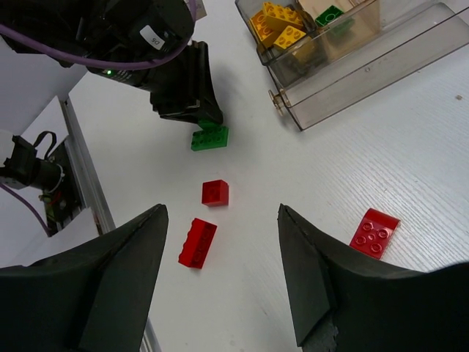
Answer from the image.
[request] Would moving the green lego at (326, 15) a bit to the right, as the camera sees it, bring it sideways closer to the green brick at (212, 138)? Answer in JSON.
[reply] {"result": "no"}
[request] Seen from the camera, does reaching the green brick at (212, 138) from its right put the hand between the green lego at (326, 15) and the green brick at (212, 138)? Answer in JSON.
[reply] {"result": "yes"}
